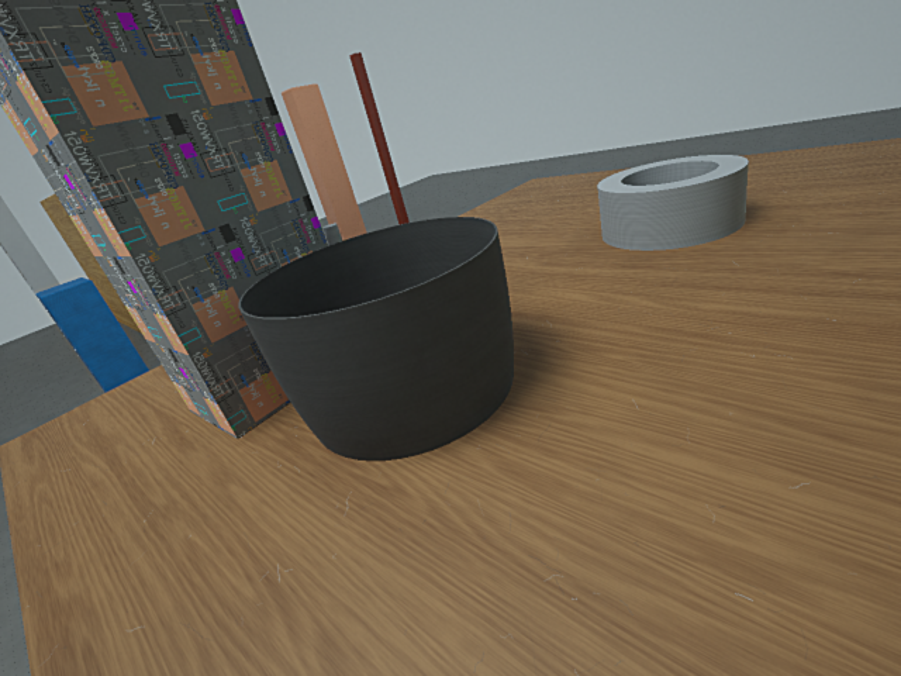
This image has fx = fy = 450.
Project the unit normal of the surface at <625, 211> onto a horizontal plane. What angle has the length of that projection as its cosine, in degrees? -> Approximately 0 deg.
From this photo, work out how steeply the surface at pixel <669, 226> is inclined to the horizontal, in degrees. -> Approximately 90 deg.
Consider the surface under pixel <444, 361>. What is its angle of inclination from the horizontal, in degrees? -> Approximately 87 deg.
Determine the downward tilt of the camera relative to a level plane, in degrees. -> Approximately 26 deg.
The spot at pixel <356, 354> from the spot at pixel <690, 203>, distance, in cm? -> Approximately 29.4 cm.
